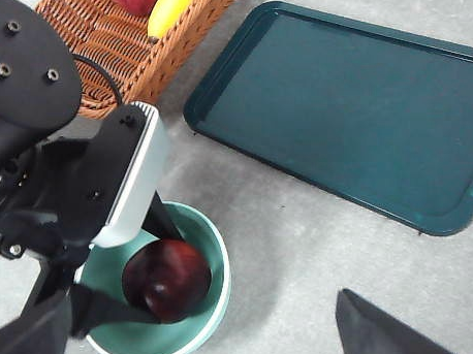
Give the depth of the plum at [166, 280] relative to the camera. In cm, please. Answer: ~29.9 cm
Checking alignment with the plum at [166, 280]: does the arm go left or right? Answer: left
Which direction and how far sideways to align the fingertips with the dark tray at [360, 114], in cm? Answer: right by 13.3 cm
Tell me how far into the scene the dark tray at [360, 114] sits, measured from the camera. In cm, please. Answer: ~39.5 cm
